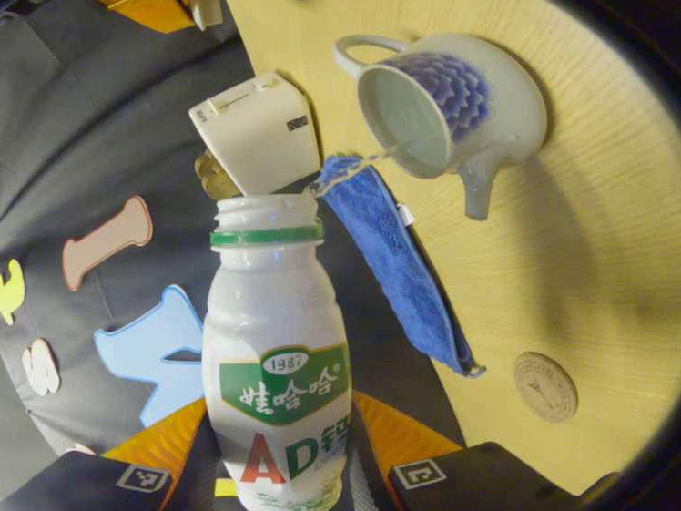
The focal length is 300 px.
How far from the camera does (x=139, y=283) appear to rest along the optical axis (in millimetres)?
470

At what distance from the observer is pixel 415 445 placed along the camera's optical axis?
0.082 metres

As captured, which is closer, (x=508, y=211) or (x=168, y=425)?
(x=168, y=425)

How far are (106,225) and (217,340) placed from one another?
0.603 m

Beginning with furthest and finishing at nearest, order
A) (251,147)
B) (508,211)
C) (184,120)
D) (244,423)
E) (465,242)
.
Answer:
1. (184,120)
2. (251,147)
3. (465,242)
4. (508,211)
5. (244,423)

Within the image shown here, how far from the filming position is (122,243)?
18.40 inches

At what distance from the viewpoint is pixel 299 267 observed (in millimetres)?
87

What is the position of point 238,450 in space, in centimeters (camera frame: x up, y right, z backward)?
(-8.4, -3.4, -8.2)

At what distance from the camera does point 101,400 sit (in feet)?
1.375

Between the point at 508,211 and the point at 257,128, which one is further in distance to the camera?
the point at 257,128

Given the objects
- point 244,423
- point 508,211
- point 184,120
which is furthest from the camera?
point 184,120

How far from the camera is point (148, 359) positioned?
422mm

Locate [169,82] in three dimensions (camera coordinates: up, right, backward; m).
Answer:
(0.473, -0.361, -0.476)

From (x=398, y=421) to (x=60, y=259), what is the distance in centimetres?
77.3

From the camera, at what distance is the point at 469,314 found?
319 mm

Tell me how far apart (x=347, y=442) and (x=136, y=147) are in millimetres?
677

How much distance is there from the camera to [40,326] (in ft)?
1.369

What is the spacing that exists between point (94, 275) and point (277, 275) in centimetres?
63.7

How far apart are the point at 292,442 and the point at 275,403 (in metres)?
0.022

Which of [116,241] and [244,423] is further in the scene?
[116,241]

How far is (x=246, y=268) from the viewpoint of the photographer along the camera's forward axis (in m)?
0.082

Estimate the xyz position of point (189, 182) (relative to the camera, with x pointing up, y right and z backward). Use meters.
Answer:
(0.174, -0.297, -0.515)

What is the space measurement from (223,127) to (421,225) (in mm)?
287
